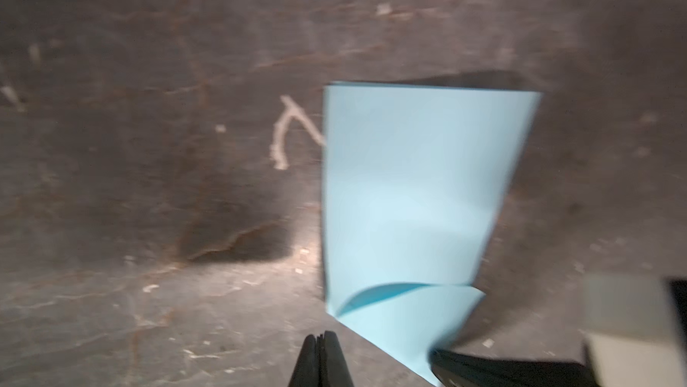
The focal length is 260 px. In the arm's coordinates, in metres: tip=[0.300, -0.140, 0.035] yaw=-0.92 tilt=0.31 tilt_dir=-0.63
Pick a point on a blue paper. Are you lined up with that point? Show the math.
Blue paper: pixel (424, 148)
Going straight down, the gripper lands at: (297, 290)
Offset right in the picture ≈ 0.062 m
Offset up in the picture ≈ 0.061 m
Picture right, in the arm's axes = (cos(yaw), sin(yaw)) = (cos(-0.92), sin(-0.92)) = (0.606, -0.796)
Picture up, in the arm's axes = (-sin(yaw), cos(yaw)) = (0.796, 0.606)
Move = offset right · picture right + offset up · picture up = 0.062 · (0.606, -0.796) + 0.061 · (0.796, 0.606) = (0.086, -0.012) m
Target = tip + move = (0.300, -0.140) + (0.086, -0.012) = (0.386, -0.152) m
Length of the move = √(0.086² + (-0.012)²) = 0.087 m
Lined up (within 0.02 m)? 0.087 ≥ 0.02, so no
